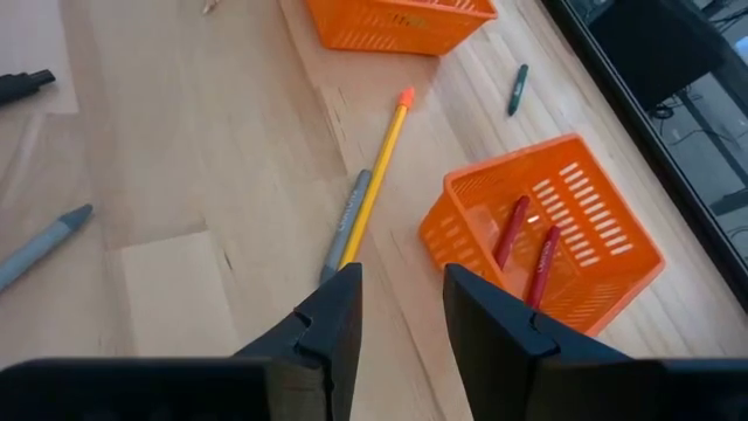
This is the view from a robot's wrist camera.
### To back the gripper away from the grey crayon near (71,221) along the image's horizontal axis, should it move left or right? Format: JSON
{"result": "right"}

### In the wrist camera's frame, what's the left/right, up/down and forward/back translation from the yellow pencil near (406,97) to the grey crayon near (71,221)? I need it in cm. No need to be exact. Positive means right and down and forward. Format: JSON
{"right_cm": -16, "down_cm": 9, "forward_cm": -13}

